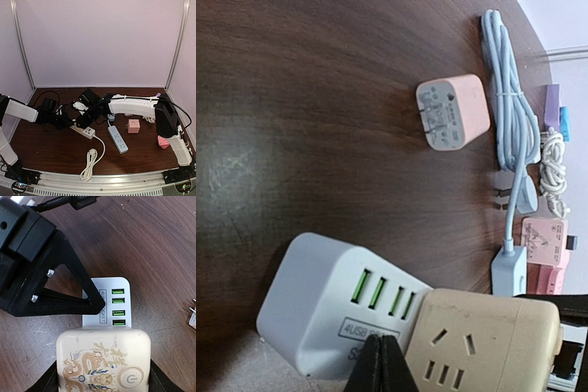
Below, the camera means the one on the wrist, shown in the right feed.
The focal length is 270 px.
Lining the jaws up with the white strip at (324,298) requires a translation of 1.8 centimetres to the left and 2.8 centimetres up.
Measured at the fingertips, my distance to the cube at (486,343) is 3.9 centimetres.
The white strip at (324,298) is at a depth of 8.0 centimetres.
